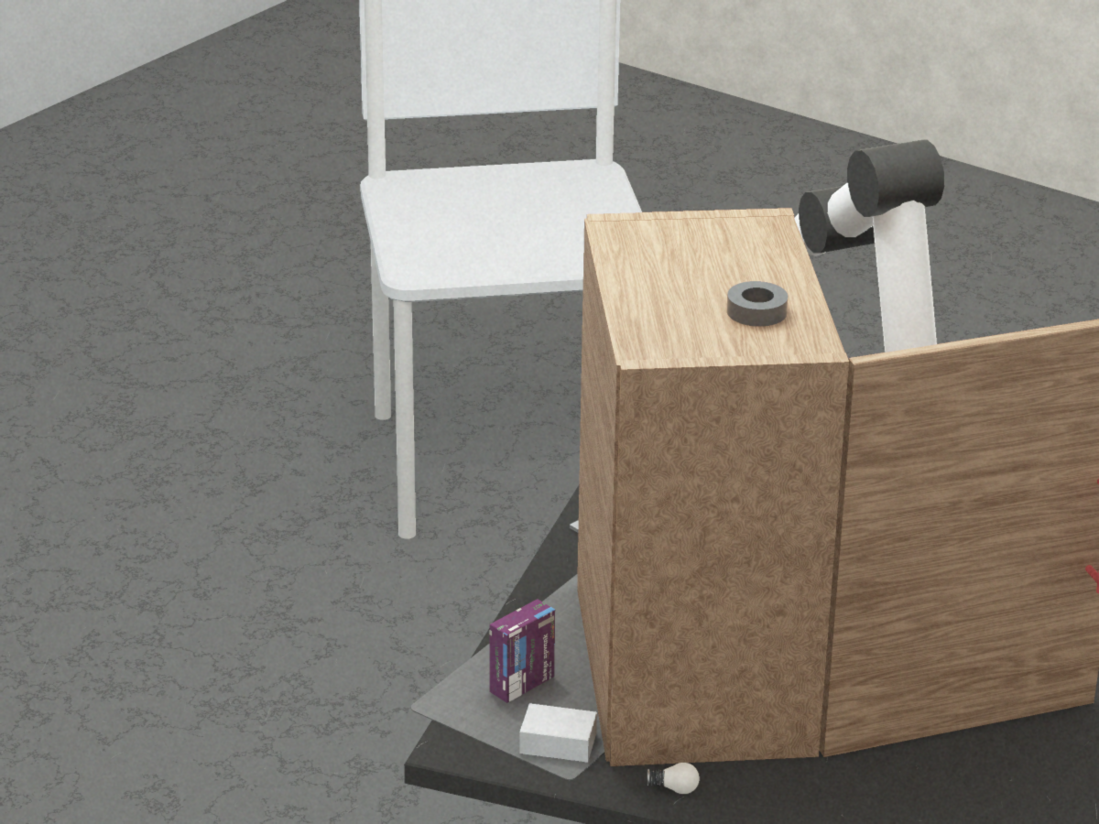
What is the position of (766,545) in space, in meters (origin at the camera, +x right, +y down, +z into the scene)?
(0.215, 0.132, 2.640)

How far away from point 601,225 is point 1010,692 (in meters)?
0.656

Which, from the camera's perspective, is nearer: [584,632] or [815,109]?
[584,632]

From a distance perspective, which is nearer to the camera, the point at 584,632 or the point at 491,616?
the point at 584,632

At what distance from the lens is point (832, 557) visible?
2.654m

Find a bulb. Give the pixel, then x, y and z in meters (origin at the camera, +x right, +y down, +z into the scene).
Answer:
(676, 777), at (0.129, 0.372, 2.711)

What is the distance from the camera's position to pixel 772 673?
2721 millimetres

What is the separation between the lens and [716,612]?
2.677 meters

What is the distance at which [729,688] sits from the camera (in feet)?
8.942

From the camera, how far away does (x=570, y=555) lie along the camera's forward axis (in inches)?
122.34

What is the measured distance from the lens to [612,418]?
259.1cm

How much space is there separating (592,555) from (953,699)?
41.0 centimetres

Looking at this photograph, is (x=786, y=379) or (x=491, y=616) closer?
(x=786, y=379)

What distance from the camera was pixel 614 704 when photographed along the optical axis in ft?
8.935

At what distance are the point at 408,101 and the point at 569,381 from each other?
66.0cm

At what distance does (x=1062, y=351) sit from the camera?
8.565 ft

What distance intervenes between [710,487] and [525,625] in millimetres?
328

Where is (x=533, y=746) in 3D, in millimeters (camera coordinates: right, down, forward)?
(-17, 348, 2771)
